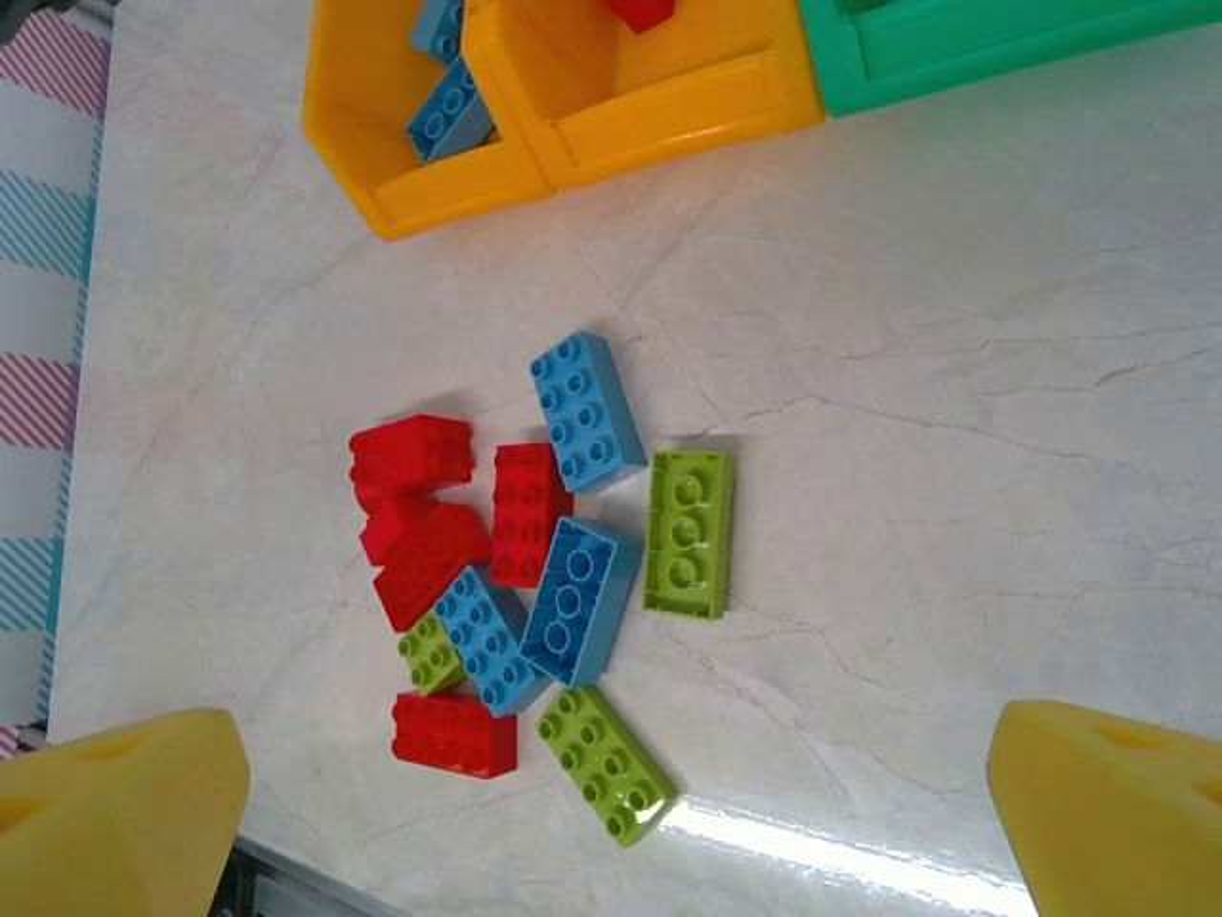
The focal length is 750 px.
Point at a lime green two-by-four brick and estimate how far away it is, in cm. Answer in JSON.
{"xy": [694, 482], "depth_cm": 29.2}
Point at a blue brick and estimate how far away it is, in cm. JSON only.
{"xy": [592, 430], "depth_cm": 31.4}
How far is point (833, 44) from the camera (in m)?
0.24
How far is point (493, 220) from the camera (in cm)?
38.9
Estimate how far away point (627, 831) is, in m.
0.29
